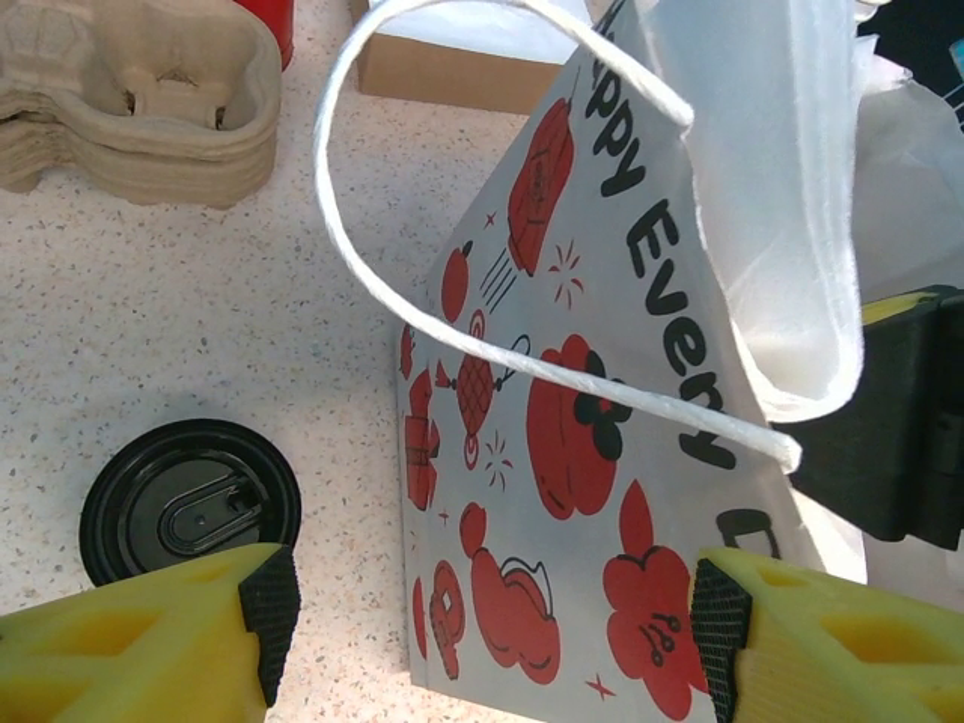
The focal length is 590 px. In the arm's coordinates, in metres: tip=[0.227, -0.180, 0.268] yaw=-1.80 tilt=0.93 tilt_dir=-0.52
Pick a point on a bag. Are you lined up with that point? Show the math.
Bag: pixel (567, 490)
Spot straight below the gripper: (318, 596)
Error right in the picture ≈ 0.043 m
Error up in the picture ≈ 0.026 m
Picture right, in the arm's axes = (cos(yaw), sin(yaw)) = (cos(-1.80), sin(-1.80)) = (-0.227, -0.974)
Picture up, in the arm's axes = (-sin(yaw), cos(yaw)) = (0.974, -0.227)
Move = error right × picture right + error up × picture up = 0.043 × (-0.227, -0.974) + 0.026 × (0.974, -0.227) = (0.016, -0.048) m
Target = tip + move = (0.227, -0.180) + (0.016, -0.048) = (0.243, -0.228) m
Distance to move = √(0.016² + (-0.048)²) = 0.051 m
Lined up (within 0.02 m)? 0.051 ≥ 0.02, so no
